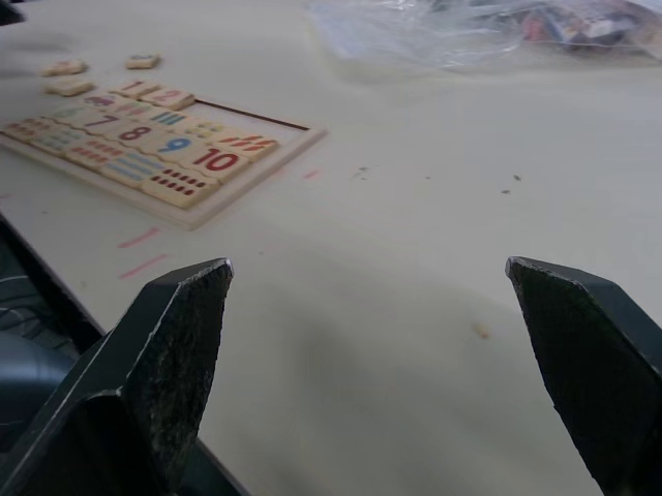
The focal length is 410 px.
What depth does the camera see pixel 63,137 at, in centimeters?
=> Approximately 26.7 cm.
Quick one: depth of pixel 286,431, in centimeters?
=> Approximately 12.2 cm.
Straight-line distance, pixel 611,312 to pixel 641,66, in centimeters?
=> Approximately 43.3 cm.
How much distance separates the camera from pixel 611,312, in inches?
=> Approximately 2.6 in.
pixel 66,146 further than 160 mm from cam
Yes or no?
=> Yes.
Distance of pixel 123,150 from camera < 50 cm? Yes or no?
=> Yes.
